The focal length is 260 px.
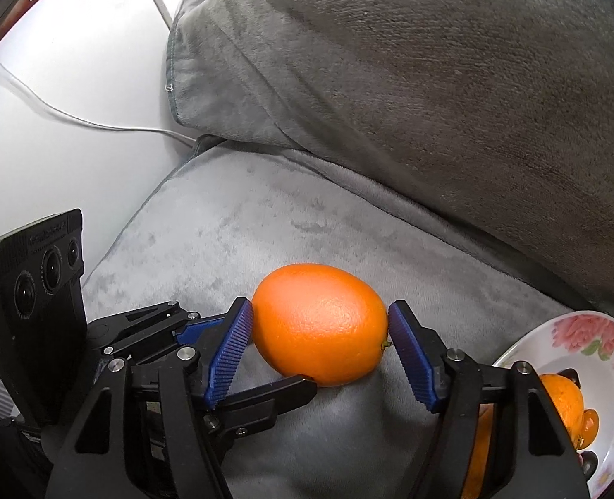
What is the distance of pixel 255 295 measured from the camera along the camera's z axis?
0.130 meters

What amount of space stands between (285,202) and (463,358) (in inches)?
7.49

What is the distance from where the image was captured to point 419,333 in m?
0.087

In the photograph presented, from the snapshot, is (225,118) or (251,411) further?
(225,118)

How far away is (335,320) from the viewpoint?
102 mm

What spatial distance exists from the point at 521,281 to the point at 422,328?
0.348 feet

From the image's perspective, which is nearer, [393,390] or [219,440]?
[219,440]

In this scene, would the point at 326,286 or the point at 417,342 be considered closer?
the point at 417,342

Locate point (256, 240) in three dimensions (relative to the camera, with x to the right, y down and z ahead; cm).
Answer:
(-4.2, -0.7, 21.3)

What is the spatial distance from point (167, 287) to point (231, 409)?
173 mm

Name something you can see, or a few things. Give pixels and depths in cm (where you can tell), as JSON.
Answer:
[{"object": "flowered bowl", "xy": [598, 337]}, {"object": "grey plush cushion", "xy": [217, 242], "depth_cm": 22.6}, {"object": "bolster", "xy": [399, 80], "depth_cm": 9.2}, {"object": "white cable", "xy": [68, 116]}]

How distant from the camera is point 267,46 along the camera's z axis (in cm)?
13.2

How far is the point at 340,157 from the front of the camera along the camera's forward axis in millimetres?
206

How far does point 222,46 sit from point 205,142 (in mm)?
159

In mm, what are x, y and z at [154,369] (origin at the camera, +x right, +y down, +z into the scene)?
(-54, 43, 71)

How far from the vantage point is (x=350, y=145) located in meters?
0.176

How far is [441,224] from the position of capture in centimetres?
16.5

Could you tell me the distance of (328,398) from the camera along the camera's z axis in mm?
135
